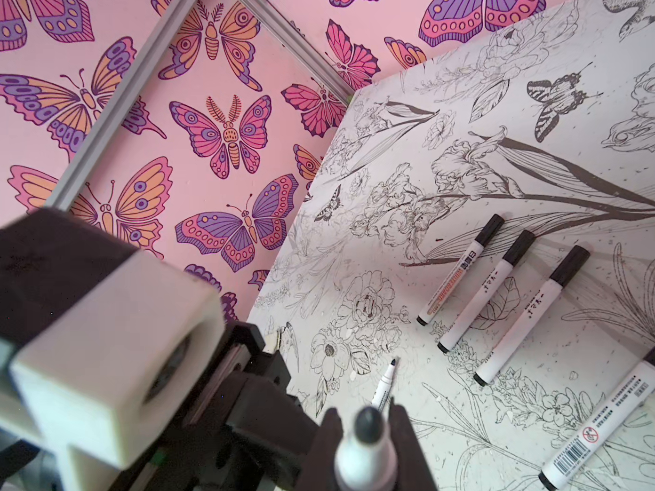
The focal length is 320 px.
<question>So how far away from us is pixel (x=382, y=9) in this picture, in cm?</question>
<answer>It's roughly 56.9 centimetres from the lens.</answer>
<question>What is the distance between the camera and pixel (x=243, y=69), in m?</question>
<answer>Pixel (x=243, y=69) sits about 0.737 metres away.</answer>
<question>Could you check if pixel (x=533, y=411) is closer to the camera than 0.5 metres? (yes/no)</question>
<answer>yes</answer>
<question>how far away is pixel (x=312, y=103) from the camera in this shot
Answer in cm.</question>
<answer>Roughly 81.8 centimetres.</answer>
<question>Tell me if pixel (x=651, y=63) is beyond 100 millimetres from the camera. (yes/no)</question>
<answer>yes</answer>
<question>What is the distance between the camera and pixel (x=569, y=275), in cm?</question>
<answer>24.1 centimetres.</answer>
